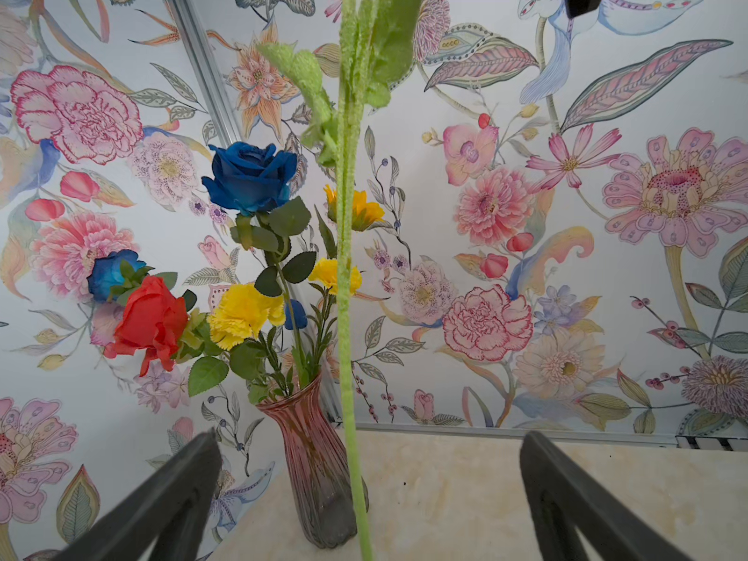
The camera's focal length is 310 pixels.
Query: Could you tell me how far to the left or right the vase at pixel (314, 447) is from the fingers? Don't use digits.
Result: Three inches left
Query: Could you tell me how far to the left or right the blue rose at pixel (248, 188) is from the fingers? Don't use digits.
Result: Four inches left
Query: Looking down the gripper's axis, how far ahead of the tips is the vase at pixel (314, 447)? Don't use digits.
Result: Nine inches
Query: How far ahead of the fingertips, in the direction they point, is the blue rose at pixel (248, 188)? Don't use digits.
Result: Seven inches
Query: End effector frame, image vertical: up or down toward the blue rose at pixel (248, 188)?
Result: Up
